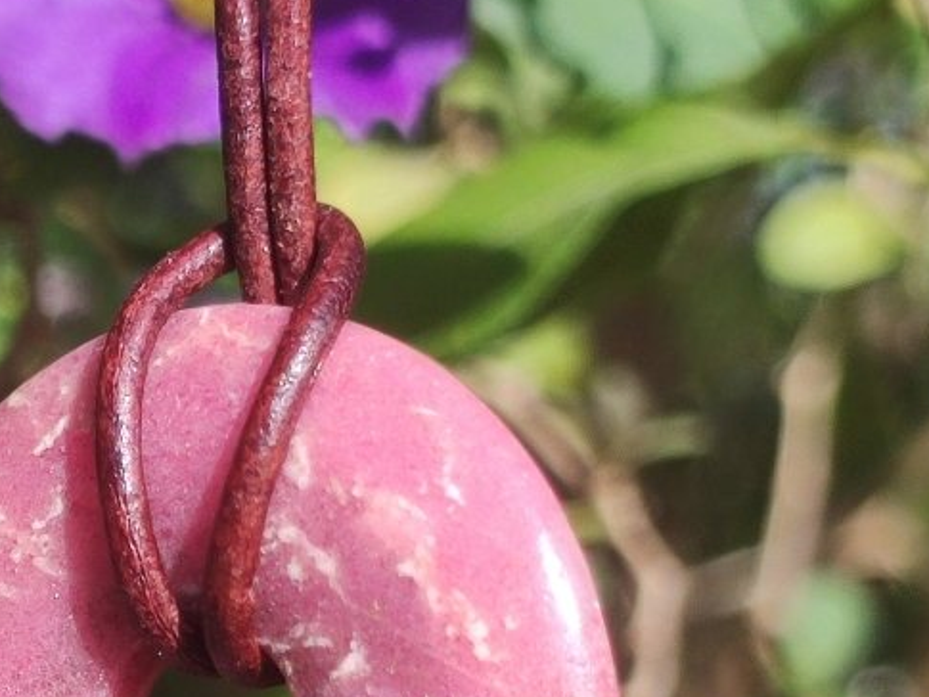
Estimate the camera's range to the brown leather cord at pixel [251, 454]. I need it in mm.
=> Around 122 millimeters
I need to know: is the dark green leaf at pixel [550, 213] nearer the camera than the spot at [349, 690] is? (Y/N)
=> N
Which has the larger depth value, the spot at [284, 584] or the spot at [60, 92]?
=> The spot at [60, 92]
